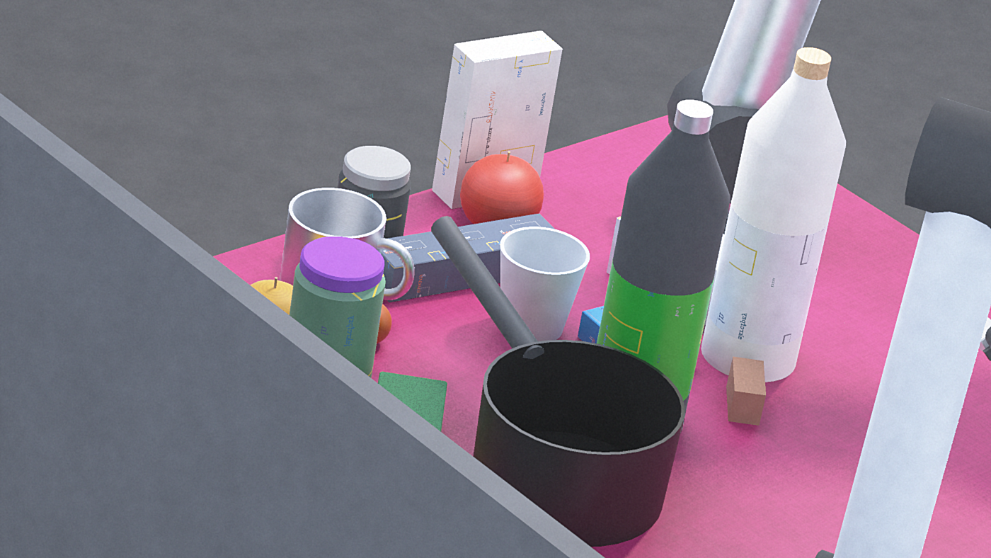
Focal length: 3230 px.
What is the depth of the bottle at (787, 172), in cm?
300.6
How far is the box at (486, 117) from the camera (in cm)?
329.2
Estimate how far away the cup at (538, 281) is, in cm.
290.7
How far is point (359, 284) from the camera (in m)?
2.71
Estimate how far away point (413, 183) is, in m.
4.43
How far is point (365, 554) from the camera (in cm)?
223.5
